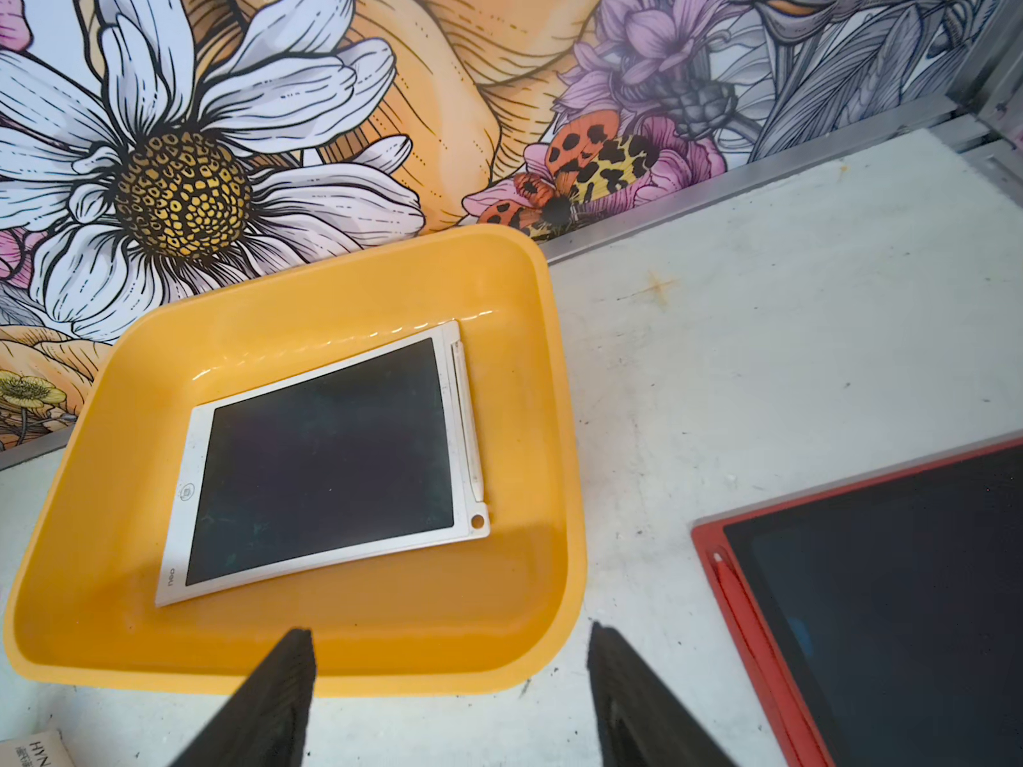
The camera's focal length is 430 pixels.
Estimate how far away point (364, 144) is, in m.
0.293
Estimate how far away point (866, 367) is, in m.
0.250
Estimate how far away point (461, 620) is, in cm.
24.9
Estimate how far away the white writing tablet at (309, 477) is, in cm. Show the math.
Physical size: about 15.3 cm
Edge pixels: (288, 378), (328, 565)
Size in the image = sqrt((328 - 288)^2 + (565 - 378)^2) = 191 px
Depth = focal length * physical size / size in the image = 430 * 15.3 / 191 = 34.4 cm
